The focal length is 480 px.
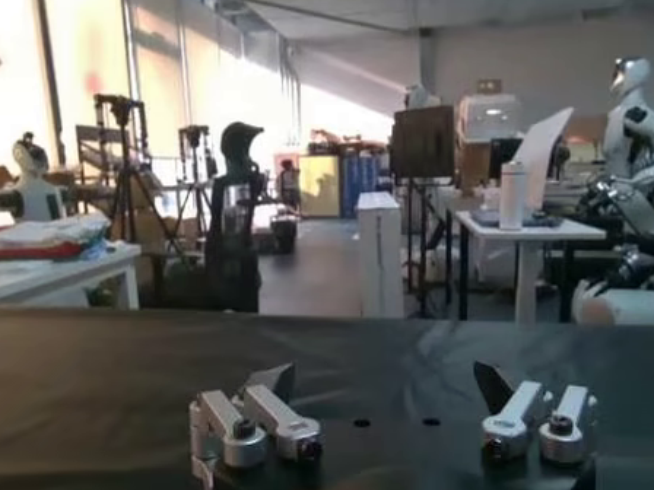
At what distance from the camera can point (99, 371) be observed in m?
0.54

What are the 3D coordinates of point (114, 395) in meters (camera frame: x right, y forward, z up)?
(-0.208, 0.482, -0.149)

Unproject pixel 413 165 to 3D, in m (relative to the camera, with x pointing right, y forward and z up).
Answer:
(0.411, 2.250, 0.372)

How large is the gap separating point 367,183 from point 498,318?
4754 mm

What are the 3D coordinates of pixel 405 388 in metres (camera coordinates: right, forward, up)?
(0.078, 0.466, -0.142)

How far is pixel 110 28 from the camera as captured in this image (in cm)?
538.6

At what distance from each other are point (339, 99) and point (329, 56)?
0.64 metres

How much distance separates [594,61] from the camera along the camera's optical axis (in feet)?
22.91

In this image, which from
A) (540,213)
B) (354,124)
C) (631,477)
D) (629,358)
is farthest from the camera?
(354,124)

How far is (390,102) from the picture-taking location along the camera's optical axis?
728.3 centimetres

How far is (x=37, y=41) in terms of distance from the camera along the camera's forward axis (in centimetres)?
459.5

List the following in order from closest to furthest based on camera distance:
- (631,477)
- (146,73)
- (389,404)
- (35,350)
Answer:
1. (631,477)
2. (389,404)
3. (35,350)
4. (146,73)

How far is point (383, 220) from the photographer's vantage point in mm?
1278

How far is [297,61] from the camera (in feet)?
23.77

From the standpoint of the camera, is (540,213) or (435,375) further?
(540,213)

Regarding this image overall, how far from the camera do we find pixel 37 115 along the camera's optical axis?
462.1cm

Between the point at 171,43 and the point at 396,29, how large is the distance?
3.14m

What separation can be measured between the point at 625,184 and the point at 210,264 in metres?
2.06

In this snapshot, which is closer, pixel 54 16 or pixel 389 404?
pixel 389 404

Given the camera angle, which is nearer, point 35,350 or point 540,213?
point 35,350

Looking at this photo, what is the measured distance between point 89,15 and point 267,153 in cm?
292.2

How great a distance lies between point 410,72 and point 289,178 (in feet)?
7.91

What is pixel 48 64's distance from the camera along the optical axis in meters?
4.70
